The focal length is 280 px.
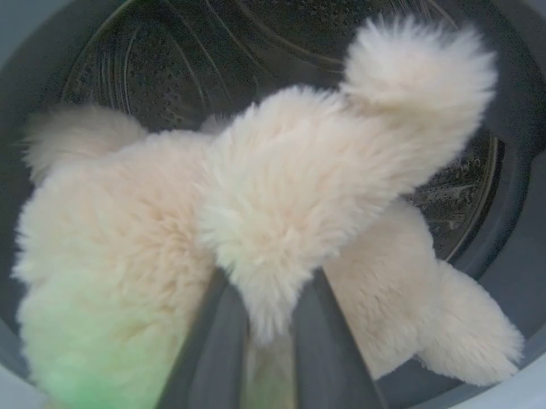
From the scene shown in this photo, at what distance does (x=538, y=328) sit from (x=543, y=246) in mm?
50

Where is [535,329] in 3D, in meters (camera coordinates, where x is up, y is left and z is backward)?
(-0.077, -0.160, -0.159)

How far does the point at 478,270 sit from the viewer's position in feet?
0.69

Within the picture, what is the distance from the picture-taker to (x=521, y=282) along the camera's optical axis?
0.561ft

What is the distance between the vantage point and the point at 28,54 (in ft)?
0.27

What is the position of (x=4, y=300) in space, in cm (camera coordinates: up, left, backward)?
(-4.8, 13.3, -13.4)

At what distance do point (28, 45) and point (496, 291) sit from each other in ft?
0.91

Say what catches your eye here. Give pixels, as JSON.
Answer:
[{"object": "plush", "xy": [281, 187]}, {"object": "steel drum", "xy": [174, 74]}]

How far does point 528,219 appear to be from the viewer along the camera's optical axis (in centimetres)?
16.8

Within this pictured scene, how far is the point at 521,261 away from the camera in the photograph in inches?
6.76

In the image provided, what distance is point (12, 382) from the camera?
0.17 m

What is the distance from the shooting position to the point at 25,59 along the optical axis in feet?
0.27

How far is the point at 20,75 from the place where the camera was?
0.09m
